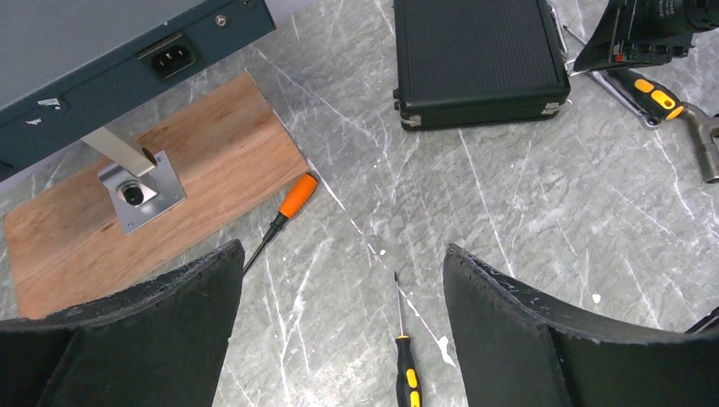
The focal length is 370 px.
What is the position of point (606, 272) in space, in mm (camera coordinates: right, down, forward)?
(281, 76, 410)

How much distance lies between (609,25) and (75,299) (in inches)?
28.98

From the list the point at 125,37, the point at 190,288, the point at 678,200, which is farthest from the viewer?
the point at 678,200

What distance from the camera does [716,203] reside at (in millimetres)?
419

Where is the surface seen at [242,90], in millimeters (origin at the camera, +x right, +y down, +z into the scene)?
(-185, -184, 581)

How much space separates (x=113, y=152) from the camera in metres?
0.436

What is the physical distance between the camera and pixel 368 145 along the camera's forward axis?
0.521 metres

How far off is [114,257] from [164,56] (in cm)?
38.5

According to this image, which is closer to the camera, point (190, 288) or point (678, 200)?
point (190, 288)

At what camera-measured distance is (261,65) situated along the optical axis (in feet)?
2.001

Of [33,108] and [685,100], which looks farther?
[685,100]

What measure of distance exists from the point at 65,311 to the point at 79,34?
215 millimetres

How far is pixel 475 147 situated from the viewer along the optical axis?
0.494 m

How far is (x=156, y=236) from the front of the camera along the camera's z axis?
50.4 cm

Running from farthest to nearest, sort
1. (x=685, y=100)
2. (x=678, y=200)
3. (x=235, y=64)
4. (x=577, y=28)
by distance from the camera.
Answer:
(x=235, y=64) > (x=577, y=28) > (x=685, y=100) > (x=678, y=200)

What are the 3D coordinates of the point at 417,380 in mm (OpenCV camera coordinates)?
(62, 184, 384)

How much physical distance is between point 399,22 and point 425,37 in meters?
0.048

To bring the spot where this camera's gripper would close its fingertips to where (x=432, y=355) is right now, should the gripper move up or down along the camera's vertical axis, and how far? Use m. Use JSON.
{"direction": "down", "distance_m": 0.150}

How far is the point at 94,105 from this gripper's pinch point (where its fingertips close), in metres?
0.199

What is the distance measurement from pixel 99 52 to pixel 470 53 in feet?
1.345

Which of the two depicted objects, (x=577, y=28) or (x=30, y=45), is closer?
(x=30, y=45)

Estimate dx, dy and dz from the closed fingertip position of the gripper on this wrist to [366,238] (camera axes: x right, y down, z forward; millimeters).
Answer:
(16, 25, 321)

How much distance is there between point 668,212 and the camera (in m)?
0.423

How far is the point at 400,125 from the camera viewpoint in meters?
0.525

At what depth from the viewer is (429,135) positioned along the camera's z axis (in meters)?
0.512

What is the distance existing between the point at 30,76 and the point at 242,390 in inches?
14.39

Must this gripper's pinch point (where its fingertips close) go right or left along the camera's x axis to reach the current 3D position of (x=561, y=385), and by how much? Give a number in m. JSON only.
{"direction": "right", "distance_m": 0.041}
